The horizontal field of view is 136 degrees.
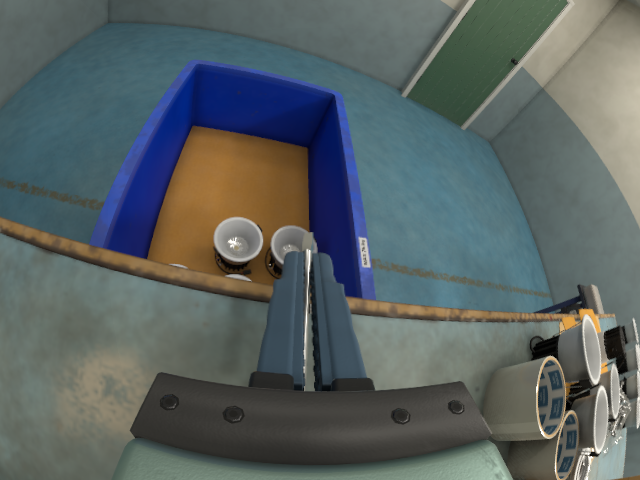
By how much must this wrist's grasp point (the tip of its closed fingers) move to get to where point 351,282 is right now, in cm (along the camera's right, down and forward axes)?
(5.6, 5.0, 24.2)

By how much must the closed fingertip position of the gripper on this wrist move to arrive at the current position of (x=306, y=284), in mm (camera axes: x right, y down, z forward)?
(0, 12, -6)

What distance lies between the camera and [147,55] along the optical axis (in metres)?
1.38

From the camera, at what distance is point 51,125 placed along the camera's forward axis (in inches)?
33.97

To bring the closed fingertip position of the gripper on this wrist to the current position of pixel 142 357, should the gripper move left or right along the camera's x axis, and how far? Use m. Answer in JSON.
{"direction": "left", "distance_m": 0.099}

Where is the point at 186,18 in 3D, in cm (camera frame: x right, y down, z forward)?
(-122.1, -202.5, 167.0)

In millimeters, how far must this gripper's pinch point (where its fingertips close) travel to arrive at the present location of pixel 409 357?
115

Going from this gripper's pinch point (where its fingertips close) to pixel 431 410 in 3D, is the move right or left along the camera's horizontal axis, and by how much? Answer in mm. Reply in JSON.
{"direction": "right", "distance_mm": 34}

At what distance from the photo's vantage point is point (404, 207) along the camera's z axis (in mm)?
1476

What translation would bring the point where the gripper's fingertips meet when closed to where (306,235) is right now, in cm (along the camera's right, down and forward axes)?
(-0.1, -1.8, 1.5)

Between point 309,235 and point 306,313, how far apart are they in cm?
5.4

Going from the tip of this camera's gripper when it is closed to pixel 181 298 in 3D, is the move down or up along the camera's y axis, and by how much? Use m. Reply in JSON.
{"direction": "down", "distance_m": 0.022}

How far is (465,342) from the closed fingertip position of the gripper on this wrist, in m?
0.18

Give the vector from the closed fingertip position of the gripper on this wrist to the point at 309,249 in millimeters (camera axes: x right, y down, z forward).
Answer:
(1, -9, 6)

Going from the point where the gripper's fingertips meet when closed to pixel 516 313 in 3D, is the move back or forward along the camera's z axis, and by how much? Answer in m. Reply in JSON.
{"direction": "forward", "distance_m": 0.107}

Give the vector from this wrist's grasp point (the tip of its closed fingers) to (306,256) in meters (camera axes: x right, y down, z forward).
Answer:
(0.000, -0.005, 0.003)

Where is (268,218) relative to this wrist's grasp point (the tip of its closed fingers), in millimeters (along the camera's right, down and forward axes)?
(-109, -64, 441)

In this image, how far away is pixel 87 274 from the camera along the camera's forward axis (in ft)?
0.44
